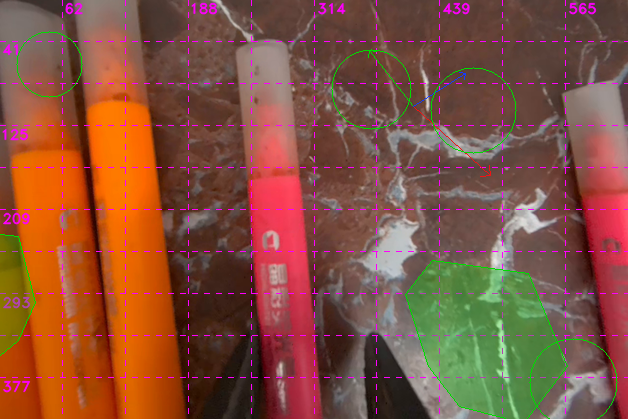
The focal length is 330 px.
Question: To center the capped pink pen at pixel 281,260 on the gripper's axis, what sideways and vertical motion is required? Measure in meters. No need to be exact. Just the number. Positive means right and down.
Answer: (-0.01, -0.03)

